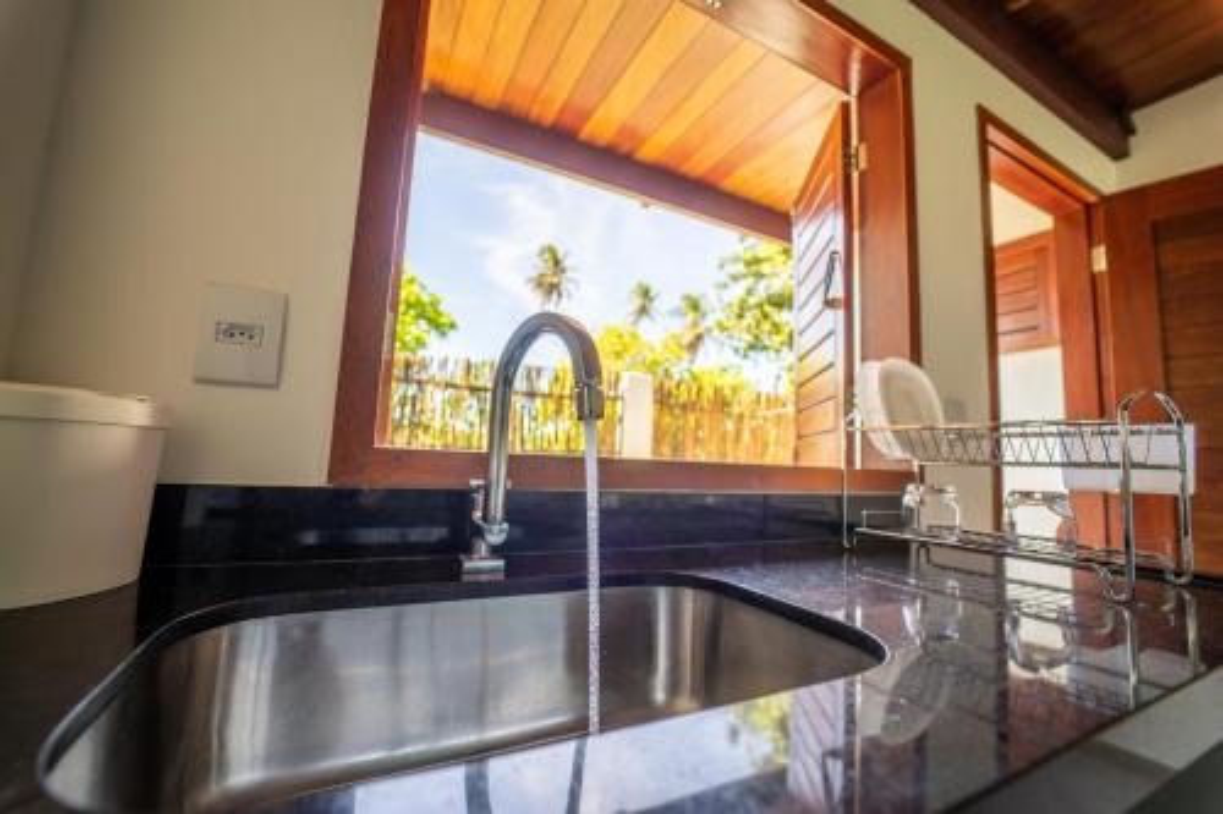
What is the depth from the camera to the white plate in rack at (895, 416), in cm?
108.3
